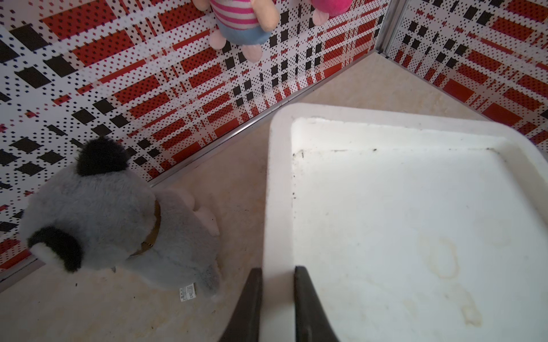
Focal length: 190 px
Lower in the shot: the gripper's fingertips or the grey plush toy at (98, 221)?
the gripper's fingertips
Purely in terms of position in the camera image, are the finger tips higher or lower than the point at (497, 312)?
higher
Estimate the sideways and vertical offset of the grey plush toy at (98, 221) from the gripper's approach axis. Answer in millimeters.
left 178 millimeters / down 42 millimeters
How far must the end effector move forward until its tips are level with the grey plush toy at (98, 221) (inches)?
3.4 inches
